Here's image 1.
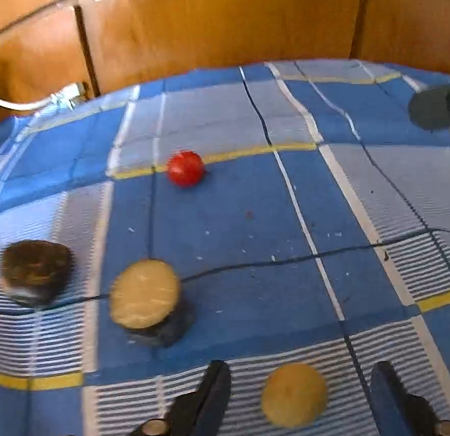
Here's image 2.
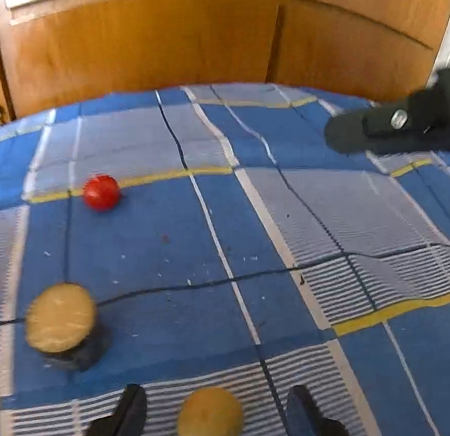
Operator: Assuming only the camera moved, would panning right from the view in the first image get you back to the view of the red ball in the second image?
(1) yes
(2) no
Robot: (1) yes
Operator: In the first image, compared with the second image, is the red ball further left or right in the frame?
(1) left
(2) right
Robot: (2) right
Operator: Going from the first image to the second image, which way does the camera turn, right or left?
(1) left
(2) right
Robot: (2) right
